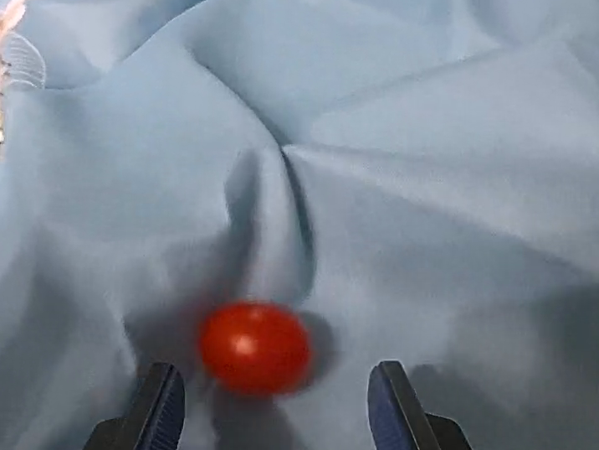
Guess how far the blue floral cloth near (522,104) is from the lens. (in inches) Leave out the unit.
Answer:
6.0
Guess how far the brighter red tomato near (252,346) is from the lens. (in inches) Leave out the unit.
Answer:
5.0
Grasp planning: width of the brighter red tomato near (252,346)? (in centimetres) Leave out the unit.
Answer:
2.9
